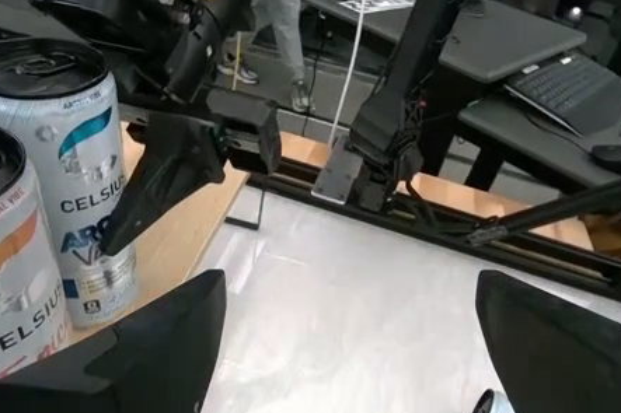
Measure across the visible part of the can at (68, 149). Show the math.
Physical size ~ 14.0 cm
Edges: (16, 39), (136, 289)
Apparent size = sqrt((136 - 16)**2 + (289 - 39)**2) = 277 px
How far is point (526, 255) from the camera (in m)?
0.620
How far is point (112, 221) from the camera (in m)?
0.219
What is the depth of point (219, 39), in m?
0.262
